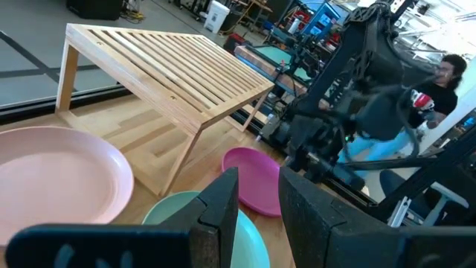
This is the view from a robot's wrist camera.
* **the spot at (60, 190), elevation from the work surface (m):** 0.00
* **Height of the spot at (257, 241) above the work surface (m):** 0.03
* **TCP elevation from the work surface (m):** 0.27
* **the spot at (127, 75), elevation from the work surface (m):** 0.16
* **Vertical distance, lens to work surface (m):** 0.33
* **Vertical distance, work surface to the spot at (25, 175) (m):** 0.00
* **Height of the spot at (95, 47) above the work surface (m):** 0.16
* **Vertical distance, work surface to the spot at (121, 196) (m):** 0.02
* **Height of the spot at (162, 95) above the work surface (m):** 0.17
